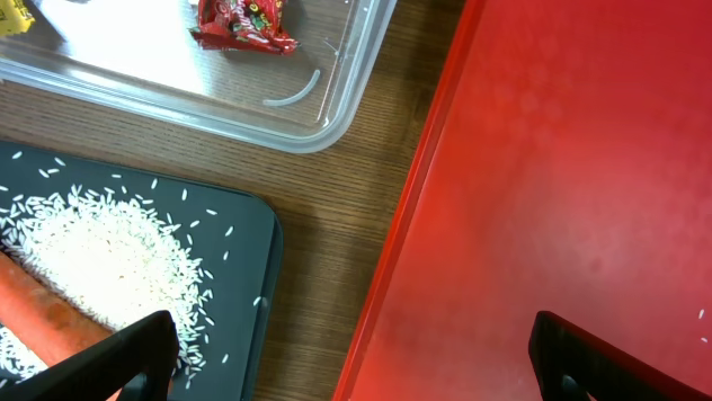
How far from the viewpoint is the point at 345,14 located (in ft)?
0.702

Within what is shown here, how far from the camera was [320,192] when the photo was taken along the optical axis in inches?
9.12

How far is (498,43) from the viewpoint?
8.78 inches

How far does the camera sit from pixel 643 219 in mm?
248

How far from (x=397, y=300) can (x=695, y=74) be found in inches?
9.58

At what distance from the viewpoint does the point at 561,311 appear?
255 millimetres

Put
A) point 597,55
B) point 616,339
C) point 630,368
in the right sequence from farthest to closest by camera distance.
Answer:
point 616,339, point 597,55, point 630,368

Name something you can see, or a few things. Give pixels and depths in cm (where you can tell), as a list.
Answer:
- snack wrapper [245, 24]
- black tray [238, 224]: 22.7 cm

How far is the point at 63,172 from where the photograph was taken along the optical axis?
21.3 centimetres

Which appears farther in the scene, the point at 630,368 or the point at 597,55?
the point at 597,55

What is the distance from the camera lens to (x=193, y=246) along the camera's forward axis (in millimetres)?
225

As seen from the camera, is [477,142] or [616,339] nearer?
[477,142]

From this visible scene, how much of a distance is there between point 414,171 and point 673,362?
245mm

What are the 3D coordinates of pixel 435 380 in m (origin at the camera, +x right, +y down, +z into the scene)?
(0.056, 0.127, 0.256)

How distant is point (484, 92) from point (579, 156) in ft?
0.253

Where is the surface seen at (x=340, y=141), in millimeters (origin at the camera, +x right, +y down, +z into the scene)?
(-9, -37, 228)

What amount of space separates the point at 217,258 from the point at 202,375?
8.1 centimetres

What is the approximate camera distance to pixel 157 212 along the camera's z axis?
0.220m
